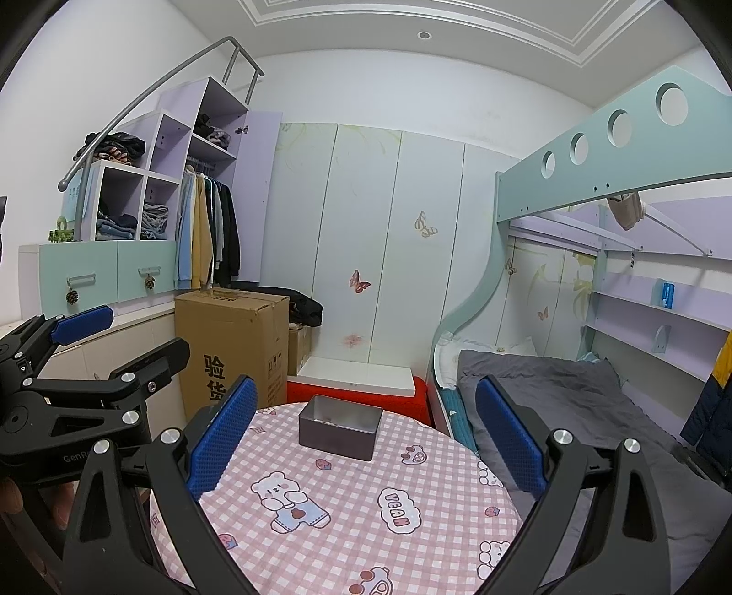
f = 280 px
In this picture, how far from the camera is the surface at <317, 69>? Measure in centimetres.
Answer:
Roughly 145.9 cm
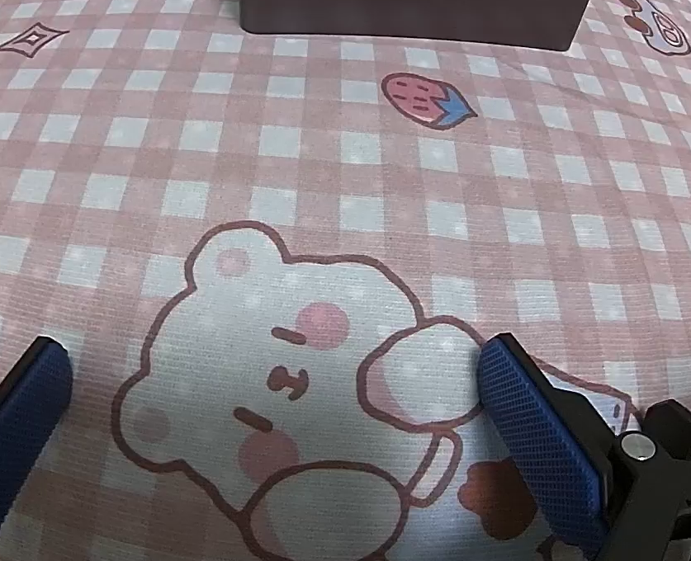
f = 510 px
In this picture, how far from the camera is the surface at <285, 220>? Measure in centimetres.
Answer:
Roughly 13.4 cm
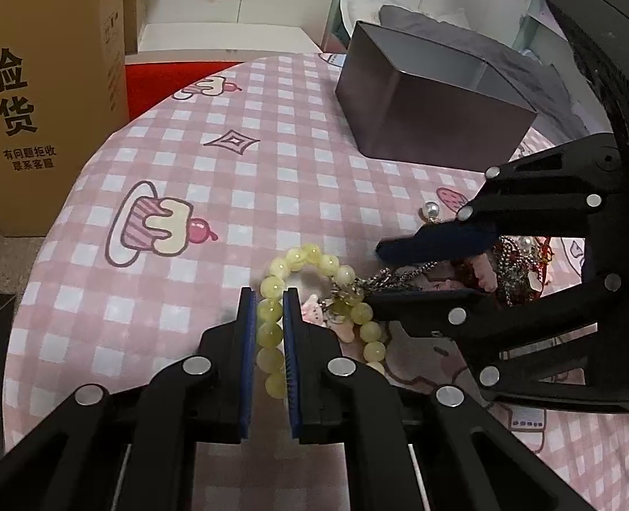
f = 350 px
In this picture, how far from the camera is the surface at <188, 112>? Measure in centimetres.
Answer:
Roughly 21.5 cm
